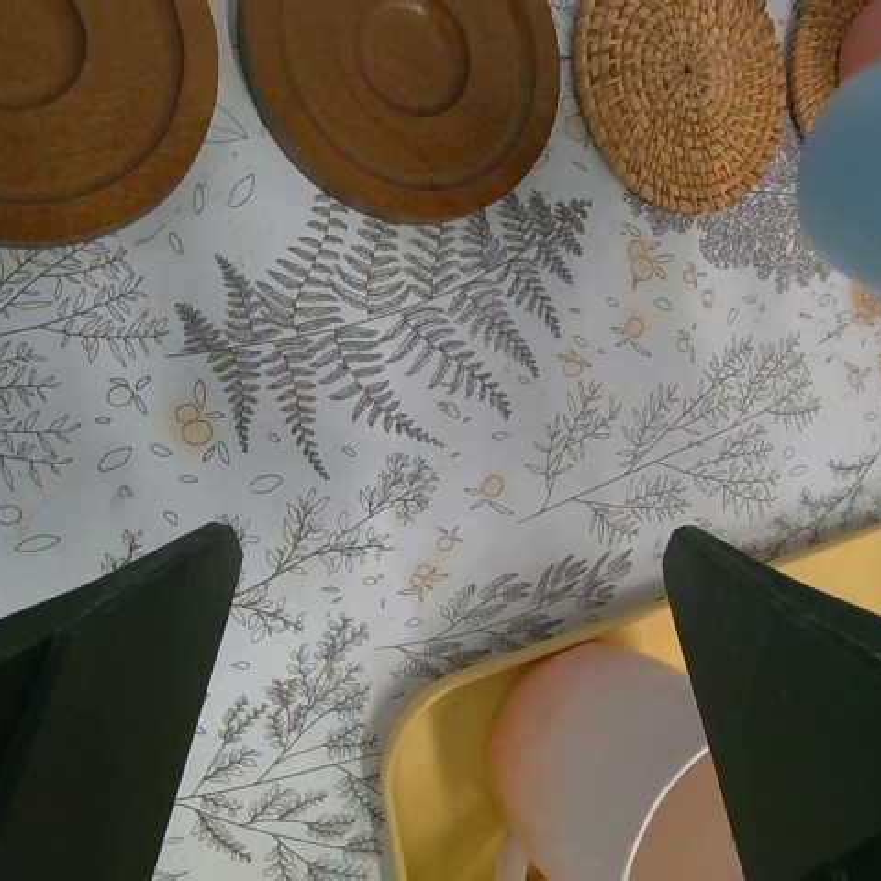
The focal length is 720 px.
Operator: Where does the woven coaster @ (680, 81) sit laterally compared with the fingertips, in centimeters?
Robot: It's 8.8 centimeters right.
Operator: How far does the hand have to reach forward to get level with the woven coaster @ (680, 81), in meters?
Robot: About 0.209 meters along the axis.
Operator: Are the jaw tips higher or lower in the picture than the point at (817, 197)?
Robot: The jaw tips are lower in the picture.
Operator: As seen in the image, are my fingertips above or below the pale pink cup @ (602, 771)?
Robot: The fingertips appear above the pale pink cup @ (602, 771) in the image.
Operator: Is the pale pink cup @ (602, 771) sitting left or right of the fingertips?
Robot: It's right for the pale pink cup @ (602, 771).
